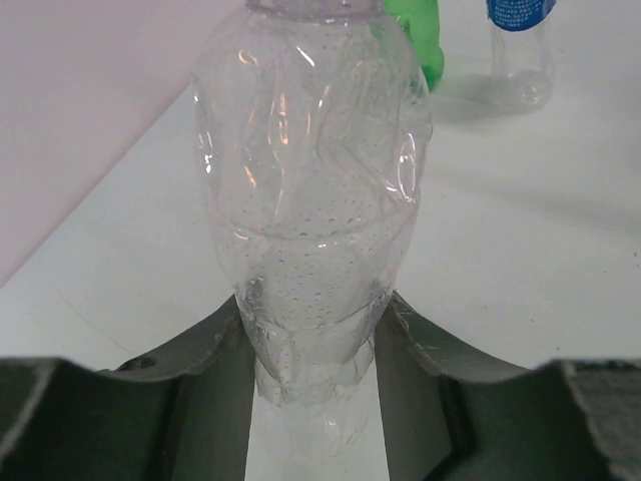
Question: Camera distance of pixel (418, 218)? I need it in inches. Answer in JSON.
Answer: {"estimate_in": 14.5}

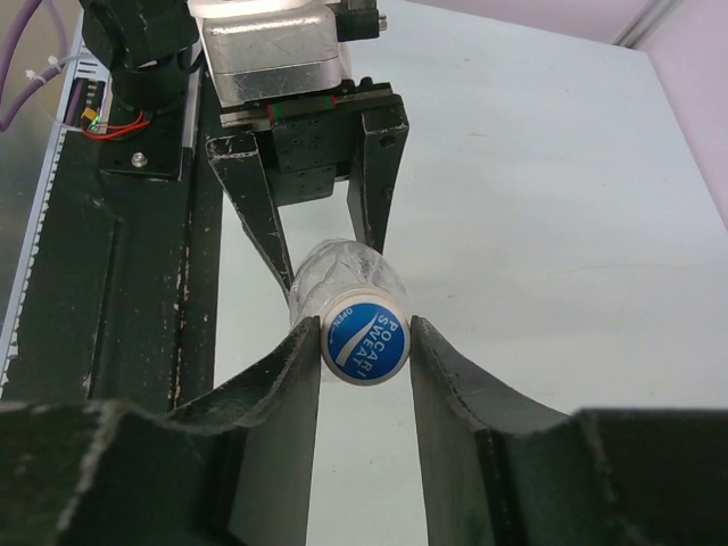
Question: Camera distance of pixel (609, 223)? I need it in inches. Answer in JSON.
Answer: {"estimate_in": 23.0}

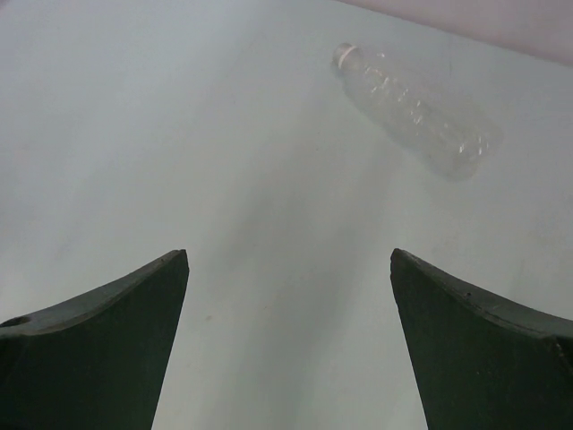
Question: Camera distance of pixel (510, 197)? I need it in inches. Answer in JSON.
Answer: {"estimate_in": 14.2}

